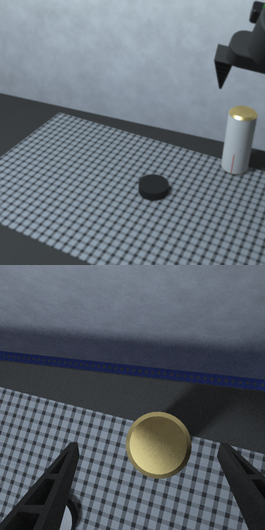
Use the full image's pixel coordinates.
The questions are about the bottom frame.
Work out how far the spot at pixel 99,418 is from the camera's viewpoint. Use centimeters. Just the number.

31.4

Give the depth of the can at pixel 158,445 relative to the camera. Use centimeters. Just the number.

16.4

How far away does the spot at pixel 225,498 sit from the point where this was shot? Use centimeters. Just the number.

27.0

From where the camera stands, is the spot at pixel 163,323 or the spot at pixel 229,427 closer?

spot at pixel 229,427

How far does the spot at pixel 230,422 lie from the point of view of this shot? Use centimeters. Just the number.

28.5

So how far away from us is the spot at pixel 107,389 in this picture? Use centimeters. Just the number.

32.1

